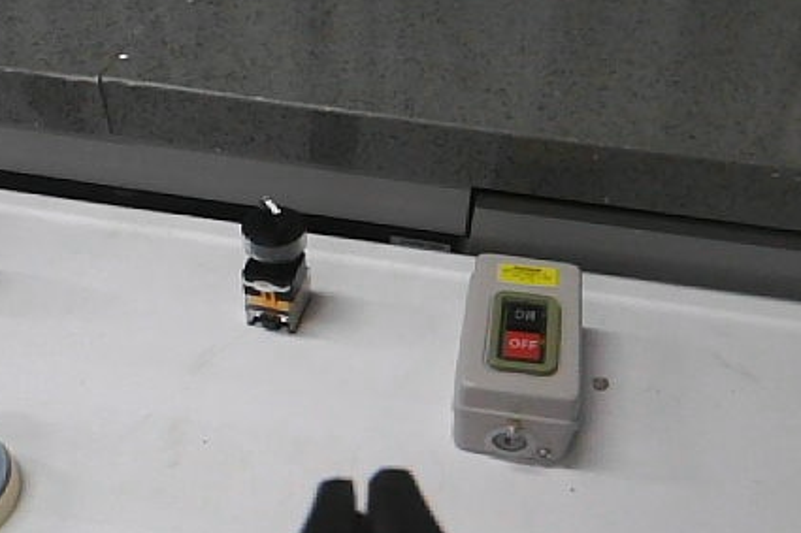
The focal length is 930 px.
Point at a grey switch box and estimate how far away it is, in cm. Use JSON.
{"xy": [517, 400], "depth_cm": 43.1}
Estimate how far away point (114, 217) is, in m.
0.60
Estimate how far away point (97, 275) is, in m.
0.55
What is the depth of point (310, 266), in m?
0.57
